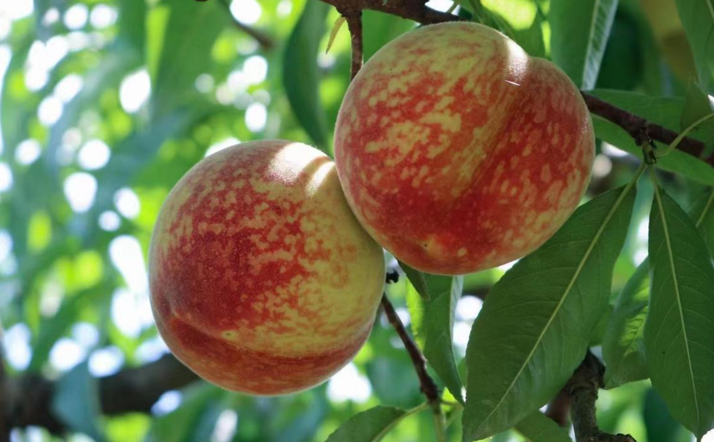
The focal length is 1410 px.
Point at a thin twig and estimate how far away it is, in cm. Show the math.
Position in the image: (642, 127)
Edge pixels: (580, 93), (713, 158)
Span in pixels = sqrt((713 - 580)^2 + (158 - 93)^2) = 148 px
Physical span: about 4.1 cm
Depth = focal length * physical span / span in pixels = 1410 * 4.1 / 148 = 39.1 cm
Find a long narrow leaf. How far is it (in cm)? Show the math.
Position in the image: (437, 325)
Edge pixels: (430, 275), (458, 401)
Span in pixels = sqrt((458 - 430)^2 + (401 - 275)^2) = 129 px
Physical span: about 3.9 cm
Depth = focal length * physical span / span in pixels = 1410 * 3.9 / 129 = 42.6 cm
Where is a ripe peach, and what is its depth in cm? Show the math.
Position in the image: (461, 149)
Edge pixels: (337, 123), (590, 173)
Span in pixels = sqrt((590 - 337)^2 + (173 - 123)^2) = 258 px
Physical span: about 6.6 cm
Depth = focal length * physical span / span in pixels = 1410 * 6.6 / 258 = 36.1 cm
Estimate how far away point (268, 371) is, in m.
0.40
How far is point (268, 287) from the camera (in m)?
0.38
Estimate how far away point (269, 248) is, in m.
0.39
